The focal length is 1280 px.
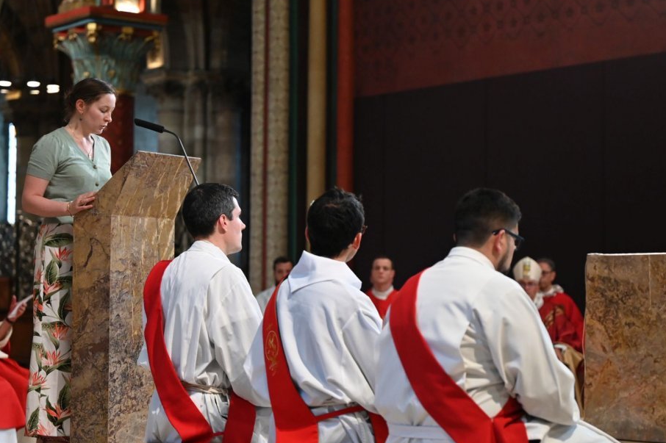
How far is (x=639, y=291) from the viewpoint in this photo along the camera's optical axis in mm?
5023

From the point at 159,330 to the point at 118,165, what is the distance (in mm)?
8405

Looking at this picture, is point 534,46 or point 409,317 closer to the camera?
point 409,317

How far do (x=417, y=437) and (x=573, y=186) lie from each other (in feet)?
19.1

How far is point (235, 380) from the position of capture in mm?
3918

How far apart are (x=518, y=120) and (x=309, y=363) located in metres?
5.79

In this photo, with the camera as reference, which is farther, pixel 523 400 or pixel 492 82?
pixel 492 82

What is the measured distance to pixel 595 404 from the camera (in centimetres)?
513

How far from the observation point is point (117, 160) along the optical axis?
12538 mm

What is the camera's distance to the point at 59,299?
4736 mm

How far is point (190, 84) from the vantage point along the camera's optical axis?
54.6 feet

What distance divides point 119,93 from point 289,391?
31.0 ft

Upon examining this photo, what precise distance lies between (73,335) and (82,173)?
2.04 ft

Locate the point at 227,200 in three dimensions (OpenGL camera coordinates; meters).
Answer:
(-0.34, 0.07, -4.15)

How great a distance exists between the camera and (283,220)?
10630mm

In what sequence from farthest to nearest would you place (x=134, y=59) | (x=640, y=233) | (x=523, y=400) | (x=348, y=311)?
(x=134, y=59), (x=640, y=233), (x=348, y=311), (x=523, y=400)

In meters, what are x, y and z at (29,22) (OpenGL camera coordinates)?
(-4.62, 3.03, -19.55)

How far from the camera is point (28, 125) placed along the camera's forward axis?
19.8 metres

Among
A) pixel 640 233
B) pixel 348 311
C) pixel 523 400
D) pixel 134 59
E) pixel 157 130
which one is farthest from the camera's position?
pixel 134 59

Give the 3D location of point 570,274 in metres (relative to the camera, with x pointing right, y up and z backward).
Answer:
(1.64, -0.37, -8.84)

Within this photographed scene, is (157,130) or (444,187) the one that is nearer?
(157,130)

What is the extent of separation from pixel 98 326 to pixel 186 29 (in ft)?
41.3

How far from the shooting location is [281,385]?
366cm
